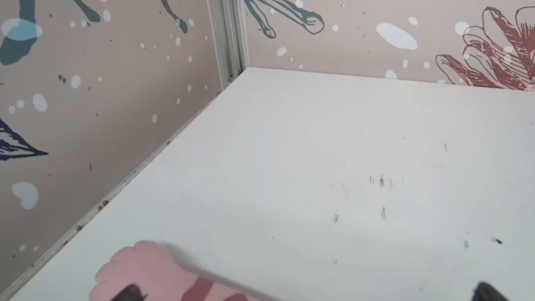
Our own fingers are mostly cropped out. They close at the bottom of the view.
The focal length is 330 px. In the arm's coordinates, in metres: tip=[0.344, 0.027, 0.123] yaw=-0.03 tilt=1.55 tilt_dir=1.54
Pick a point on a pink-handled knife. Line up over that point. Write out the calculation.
Pink-handled knife: pixel (192, 300)
Spot straight below the gripper: below the picture
Gap right in the picture ≈ -0.064 m
Gap up in the picture ≈ 0.058 m
Picture right, in the arm's axes = (cos(yaw), sin(yaw)) = (cos(-0.03), sin(-0.03)) = (1.000, -0.030)
Picture up, in the arm's axes = (-sin(yaw), cos(yaw)) = (0.030, 1.000)
Move = gap right * picture right + gap up * picture up = -0.064 * (1.000, -0.030) + 0.058 * (0.030, 1.000) = (-0.062, 0.060) m
Target = tip + move = (0.344, 0.027) + (-0.062, 0.060) = (0.282, 0.087) m
Length of the move = sqrt((-0.062)^2 + 0.060^2) = 0.086 m
Lined up already (within 0.02 m)? 0.086 >= 0.02, so no
